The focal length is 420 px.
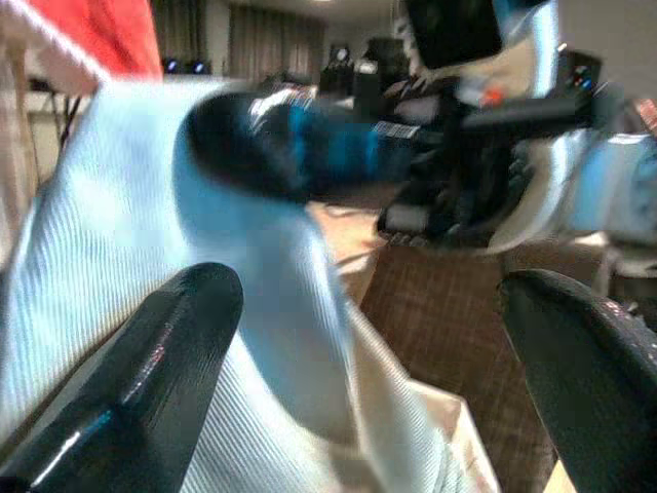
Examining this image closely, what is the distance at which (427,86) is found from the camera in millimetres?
149

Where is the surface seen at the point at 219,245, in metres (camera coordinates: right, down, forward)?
(-0.031, 0.000, 0.112)

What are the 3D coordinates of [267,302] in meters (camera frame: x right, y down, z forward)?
(-0.018, 0.015, 0.115)

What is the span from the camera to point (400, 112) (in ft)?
0.51

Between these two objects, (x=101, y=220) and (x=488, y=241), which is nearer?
(x=101, y=220)

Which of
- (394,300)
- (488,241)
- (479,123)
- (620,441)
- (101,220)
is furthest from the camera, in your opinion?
(394,300)

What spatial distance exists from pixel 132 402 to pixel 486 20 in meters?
0.16

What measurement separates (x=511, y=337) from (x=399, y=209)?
7.0 cm

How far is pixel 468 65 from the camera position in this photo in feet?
0.54

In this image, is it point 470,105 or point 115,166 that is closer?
point 115,166

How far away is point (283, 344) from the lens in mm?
115

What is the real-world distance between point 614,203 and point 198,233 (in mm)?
175

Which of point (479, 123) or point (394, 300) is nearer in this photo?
point (479, 123)

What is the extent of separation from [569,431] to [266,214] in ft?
0.28

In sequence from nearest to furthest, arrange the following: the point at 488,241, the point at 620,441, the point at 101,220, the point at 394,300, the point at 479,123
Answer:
the point at 620,441 → the point at 101,220 → the point at 479,123 → the point at 488,241 → the point at 394,300

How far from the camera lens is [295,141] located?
0.11 m

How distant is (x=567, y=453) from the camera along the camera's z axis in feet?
0.25

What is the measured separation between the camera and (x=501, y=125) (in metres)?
0.12

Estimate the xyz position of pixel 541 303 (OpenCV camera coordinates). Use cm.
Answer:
(4.3, 1.1, 8.5)

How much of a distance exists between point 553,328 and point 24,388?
0.10 meters

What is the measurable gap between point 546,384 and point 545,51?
0.12 metres

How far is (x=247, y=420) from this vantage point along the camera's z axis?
0.318ft

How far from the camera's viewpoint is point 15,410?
0.226 ft
